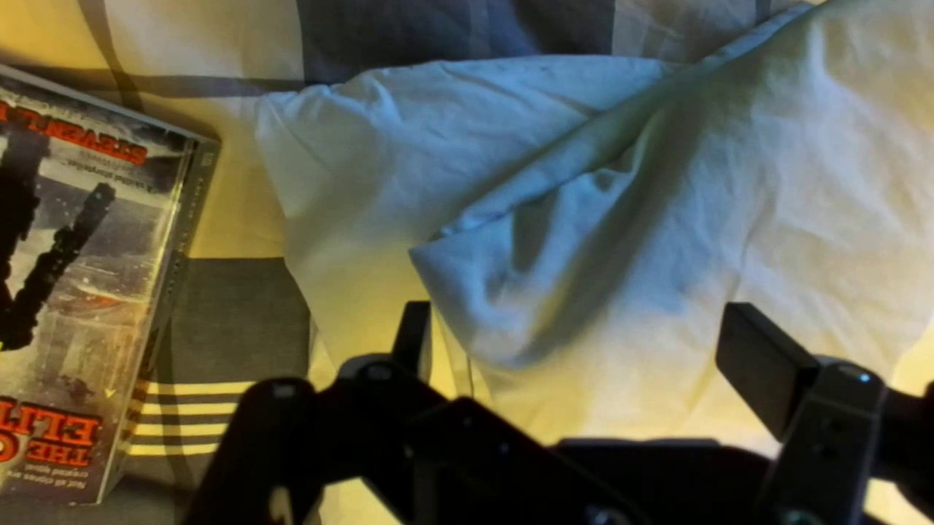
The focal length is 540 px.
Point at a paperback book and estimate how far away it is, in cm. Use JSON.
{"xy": [88, 292], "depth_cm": 22.1}
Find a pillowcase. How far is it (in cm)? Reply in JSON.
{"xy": [787, 218], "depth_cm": 19.0}
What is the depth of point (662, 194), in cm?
18.0
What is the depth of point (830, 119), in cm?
18.8
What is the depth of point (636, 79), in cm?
23.3
